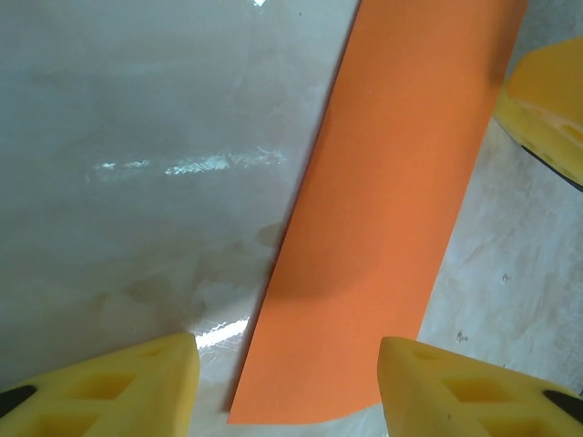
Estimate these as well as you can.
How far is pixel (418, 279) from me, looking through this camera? 15.5 centimetres.
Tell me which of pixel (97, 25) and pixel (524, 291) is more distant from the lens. Pixel (524, 291).
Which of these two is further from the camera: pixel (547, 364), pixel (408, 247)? Pixel (547, 364).
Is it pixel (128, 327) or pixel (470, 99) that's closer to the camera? Pixel (128, 327).
